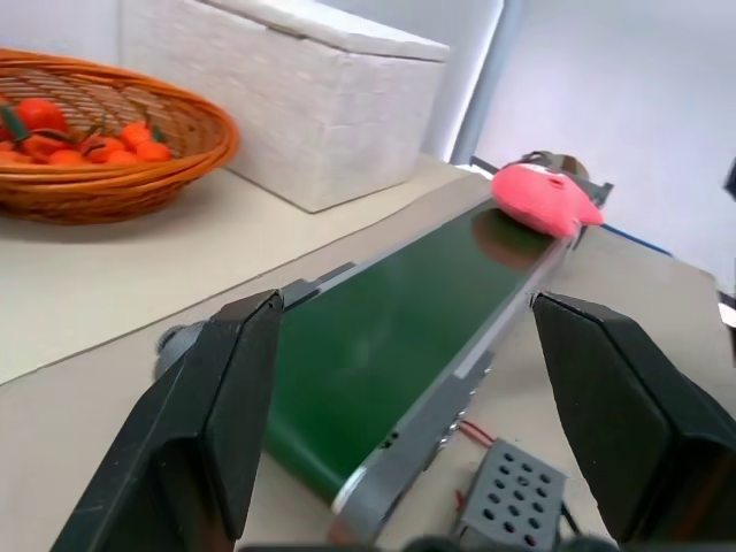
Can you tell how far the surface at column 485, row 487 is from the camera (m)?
about 0.207m
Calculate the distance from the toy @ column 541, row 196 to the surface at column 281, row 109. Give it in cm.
about 25.2cm
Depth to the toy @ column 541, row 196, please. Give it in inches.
about 15.7in
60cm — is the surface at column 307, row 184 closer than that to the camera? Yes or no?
yes
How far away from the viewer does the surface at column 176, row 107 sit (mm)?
about 460mm
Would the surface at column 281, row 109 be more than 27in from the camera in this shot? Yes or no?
no
